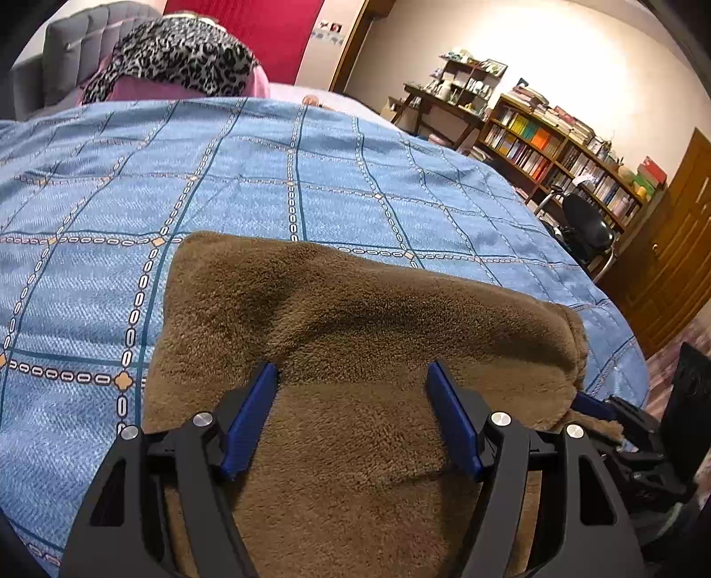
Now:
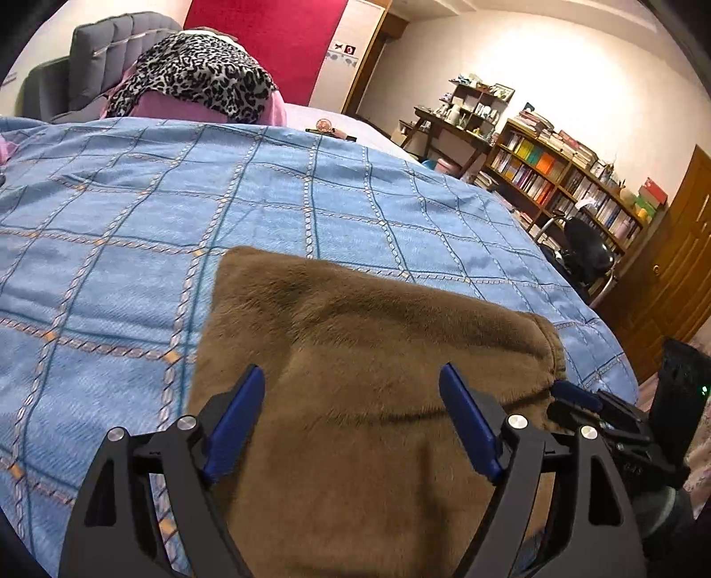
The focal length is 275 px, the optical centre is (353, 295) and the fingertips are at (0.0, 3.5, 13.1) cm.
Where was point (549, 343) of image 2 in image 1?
[577, 350]
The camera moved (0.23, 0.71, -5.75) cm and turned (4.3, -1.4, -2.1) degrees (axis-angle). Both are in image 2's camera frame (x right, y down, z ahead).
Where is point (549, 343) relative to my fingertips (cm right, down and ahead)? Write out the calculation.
Match in image 1: (577, 350)
Lens distortion: too large to triangulate
Estimated depth ≈ 20.7 cm
Right of the camera ≈ 18.5 cm
Down from the camera ≈ 4.5 cm
Offset = (right, down, depth) - fingertips = (18.5, 4.5, 20.7) - (0.0, 3.5, 13.1) = (18.5, 1.0, 7.6) cm
Between the fingers? no
